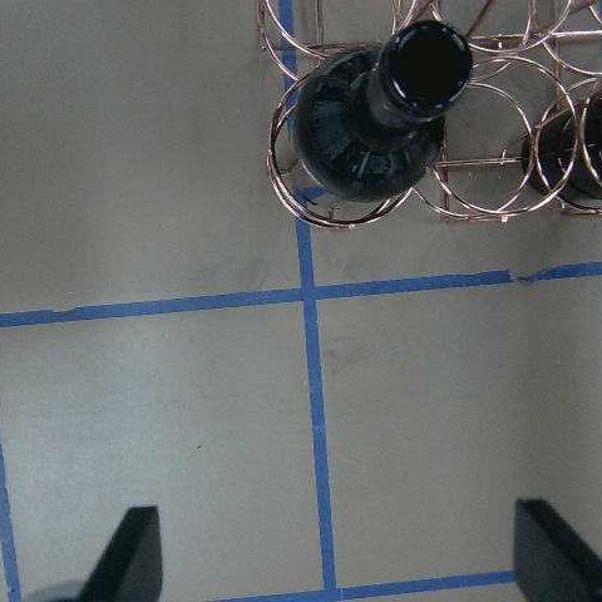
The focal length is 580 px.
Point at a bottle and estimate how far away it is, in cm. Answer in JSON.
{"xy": [371, 105], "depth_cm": 20.8}
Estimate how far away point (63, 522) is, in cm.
44.4
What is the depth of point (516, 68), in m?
0.426
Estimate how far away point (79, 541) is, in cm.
44.6
